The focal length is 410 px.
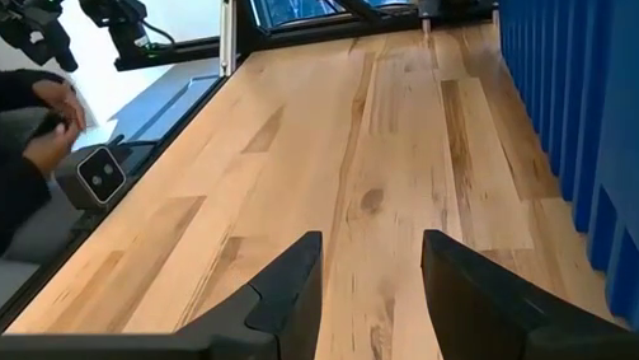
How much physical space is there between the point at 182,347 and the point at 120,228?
377mm

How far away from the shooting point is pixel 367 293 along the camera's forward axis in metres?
0.256

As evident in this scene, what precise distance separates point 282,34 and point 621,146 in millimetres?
643

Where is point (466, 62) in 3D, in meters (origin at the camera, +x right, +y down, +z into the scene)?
(0.188, -0.149, 0.515)

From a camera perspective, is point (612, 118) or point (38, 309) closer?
point (612, 118)

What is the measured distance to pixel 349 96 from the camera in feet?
1.655

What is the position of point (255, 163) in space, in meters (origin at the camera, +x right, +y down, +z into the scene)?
(-0.063, -0.017, 0.417)

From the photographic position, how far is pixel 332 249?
293 mm

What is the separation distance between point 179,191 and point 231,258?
0.417 ft

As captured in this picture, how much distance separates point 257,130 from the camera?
1.577ft

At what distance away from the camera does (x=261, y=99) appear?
0.551 meters

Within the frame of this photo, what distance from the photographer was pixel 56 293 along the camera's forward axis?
318mm

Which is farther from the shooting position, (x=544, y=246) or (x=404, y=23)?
(x=404, y=23)

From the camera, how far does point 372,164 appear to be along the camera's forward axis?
371 millimetres

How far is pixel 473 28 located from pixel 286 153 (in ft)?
1.268

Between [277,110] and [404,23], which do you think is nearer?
[277,110]

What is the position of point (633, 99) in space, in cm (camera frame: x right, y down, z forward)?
(11.8, -3.0, 14.8)

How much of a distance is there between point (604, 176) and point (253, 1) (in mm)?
650

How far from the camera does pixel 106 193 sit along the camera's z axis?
0.392 meters

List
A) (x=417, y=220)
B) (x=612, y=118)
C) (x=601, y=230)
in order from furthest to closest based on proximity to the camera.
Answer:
(x=417, y=220) > (x=601, y=230) > (x=612, y=118)

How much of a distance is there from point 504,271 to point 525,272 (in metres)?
0.189

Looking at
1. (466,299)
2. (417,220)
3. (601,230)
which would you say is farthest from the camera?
(417,220)

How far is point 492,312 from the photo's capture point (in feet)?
0.219
